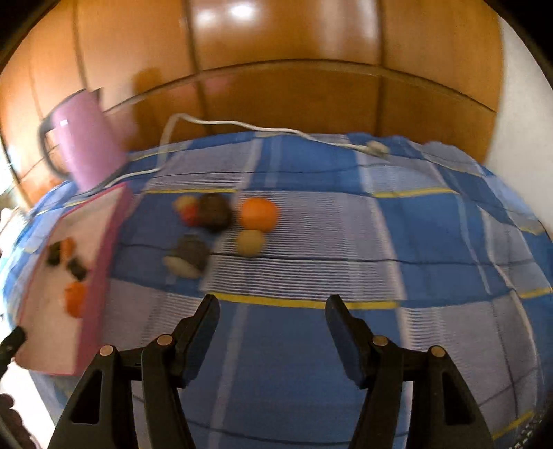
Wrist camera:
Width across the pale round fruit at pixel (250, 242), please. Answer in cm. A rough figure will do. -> Around 3 cm, I'd say.
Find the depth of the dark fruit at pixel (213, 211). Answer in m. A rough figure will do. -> It's 0.22 m away.
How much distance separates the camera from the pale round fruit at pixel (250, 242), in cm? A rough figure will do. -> Somewhere near 19 cm.
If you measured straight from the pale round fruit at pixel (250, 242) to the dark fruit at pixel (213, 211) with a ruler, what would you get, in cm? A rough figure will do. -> About 6 cm, straight-line.
